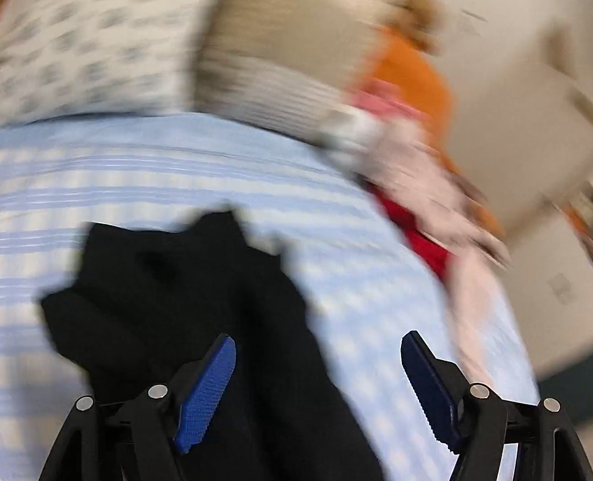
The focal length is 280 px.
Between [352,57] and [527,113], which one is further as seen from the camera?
[527,113]

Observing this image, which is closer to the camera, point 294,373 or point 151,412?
point 151,412

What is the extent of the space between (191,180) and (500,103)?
6.266 ft

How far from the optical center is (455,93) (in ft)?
3.782

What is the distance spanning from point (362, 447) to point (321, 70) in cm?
60.6

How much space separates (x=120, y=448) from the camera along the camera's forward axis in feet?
0.429

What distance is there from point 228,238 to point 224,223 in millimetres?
21

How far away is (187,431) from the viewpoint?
6.0cm

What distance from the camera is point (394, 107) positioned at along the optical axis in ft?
2.046

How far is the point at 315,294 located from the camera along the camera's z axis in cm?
36.4

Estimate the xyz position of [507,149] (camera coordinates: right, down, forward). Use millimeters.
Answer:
(1759, -825, 1734)

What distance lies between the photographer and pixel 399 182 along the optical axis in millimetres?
647

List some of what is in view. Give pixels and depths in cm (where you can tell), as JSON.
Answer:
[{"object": "patterned pillow", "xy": [80, 37]}, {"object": "sheet", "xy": [89, 190], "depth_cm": 27.2}, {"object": "black garment", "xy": [188, 307], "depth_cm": 23.5}, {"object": "striped pillow", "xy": [268, 60], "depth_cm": 42.5}]

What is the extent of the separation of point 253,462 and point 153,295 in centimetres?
17.1

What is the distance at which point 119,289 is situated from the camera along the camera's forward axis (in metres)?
0.211

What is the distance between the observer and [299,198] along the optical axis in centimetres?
48.1

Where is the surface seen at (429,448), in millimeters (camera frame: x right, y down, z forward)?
(189, 298, 276)

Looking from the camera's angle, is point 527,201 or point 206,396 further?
point 527,201
